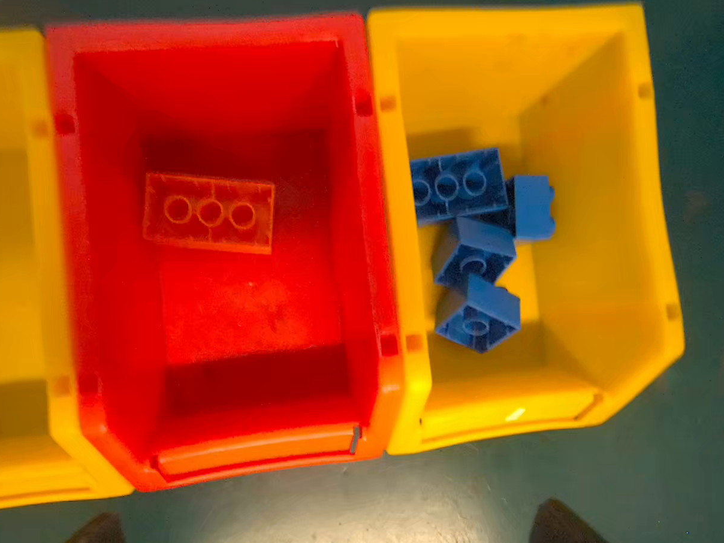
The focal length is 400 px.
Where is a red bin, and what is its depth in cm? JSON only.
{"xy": [201, 31], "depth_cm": 14.7}
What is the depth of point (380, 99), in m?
0.15
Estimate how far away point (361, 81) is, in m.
0.15
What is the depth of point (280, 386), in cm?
22.2
